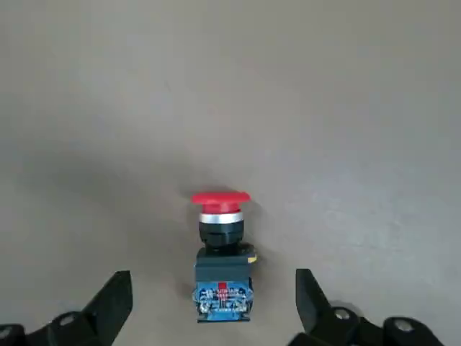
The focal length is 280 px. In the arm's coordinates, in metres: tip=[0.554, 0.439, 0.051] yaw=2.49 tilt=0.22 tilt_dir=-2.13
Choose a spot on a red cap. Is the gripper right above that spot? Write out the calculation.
Red cap: at (221, 201)
Spot straight below the gripper: (217, 267)
Offset right in the picture ≈ 0.002 m
Offset up in the picture ≈ 0.040 m
Picture right, in the arm's axes = (cos(yaw), sin(yaw)) = (cos(2.49), sin(2.49)) = (-0.795, 0.606)
Picture up, in the arm's axes = (-sin(yaw), cos(yaw)) = (-0.606, -0.795)
Move = offset right * picture right + offset up * picture up = 0.002 * (-0.795, 0.606) + 0.040 * (-0.606, -0.795) = (-0.026, -0.031) m
New position = tip + move = (0.554, 0.439) + (-0.026, -0.031) = (0.528, 0.408) m
Length of the move = sqrt((-0.026)^2 + (-0.031)^2) = 0.040 m
Lined up (within 0.02 m)? 0.040 >= 0.02, so no
